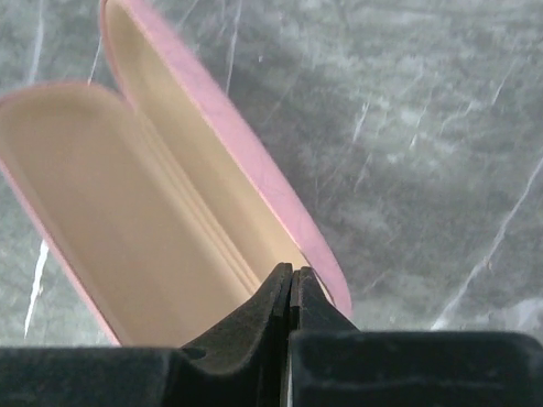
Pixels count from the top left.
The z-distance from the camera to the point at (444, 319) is 18 cm.
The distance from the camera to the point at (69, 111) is 20 cm.
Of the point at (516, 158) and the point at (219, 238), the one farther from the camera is the point at (219, 238).
